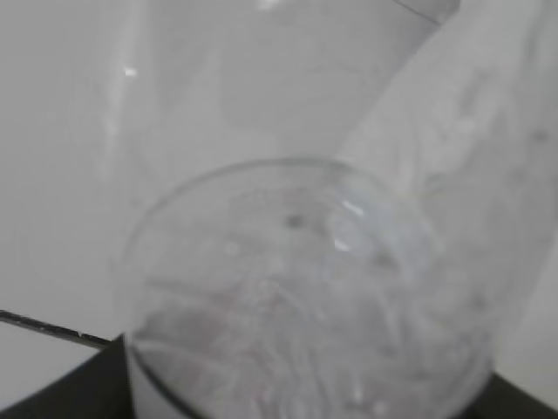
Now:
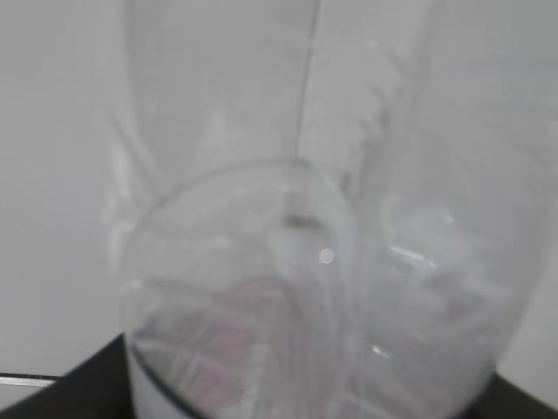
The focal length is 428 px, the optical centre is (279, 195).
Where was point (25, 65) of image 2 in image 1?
out of view
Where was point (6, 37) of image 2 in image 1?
out of view
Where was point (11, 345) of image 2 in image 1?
out of view
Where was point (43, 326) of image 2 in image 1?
out of view
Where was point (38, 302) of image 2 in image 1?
out of view
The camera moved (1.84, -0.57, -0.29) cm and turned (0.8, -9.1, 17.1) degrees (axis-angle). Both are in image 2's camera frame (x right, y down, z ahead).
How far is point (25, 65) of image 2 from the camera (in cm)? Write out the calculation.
In image 1: out of view, so can't triangulate
Depth by eye ~ 24.4 cm
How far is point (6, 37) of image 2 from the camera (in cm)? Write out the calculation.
In image 1: out of view, so can't triangulate
Depth by eye ~ 23.9 cm
